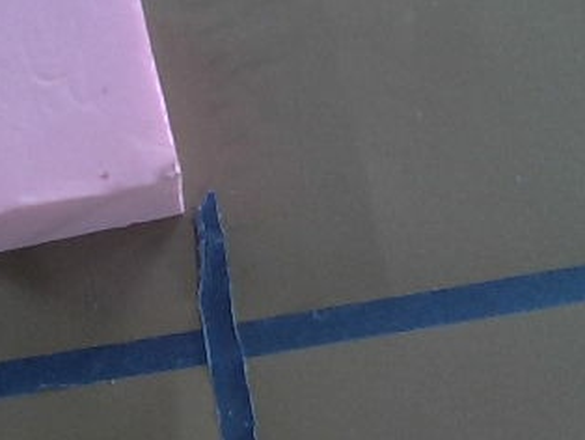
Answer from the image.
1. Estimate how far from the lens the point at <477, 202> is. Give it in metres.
It's 0.242 m away.
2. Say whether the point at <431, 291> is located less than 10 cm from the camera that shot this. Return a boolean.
False
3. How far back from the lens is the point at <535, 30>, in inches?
About 9.9 in.
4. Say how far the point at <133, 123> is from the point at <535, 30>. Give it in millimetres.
About 128 mm apart.
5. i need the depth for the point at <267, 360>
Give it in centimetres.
The point at <267, 360> sits about 22.9 cm away.
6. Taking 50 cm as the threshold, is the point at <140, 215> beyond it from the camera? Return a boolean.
False
